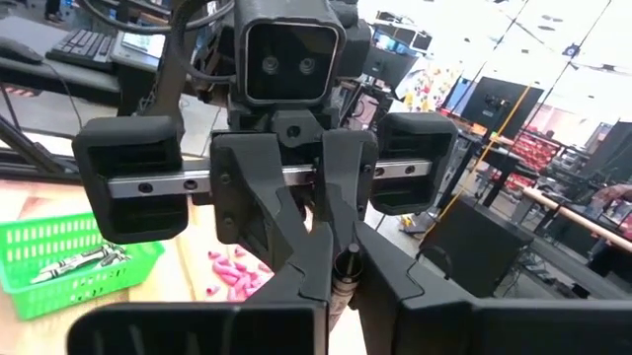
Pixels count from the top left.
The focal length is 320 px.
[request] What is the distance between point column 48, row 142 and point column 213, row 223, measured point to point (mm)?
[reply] That's roughly 361 mm.
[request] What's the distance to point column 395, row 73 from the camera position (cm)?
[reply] I'd say 442.9 cm.
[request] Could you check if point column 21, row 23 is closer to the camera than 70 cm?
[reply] no
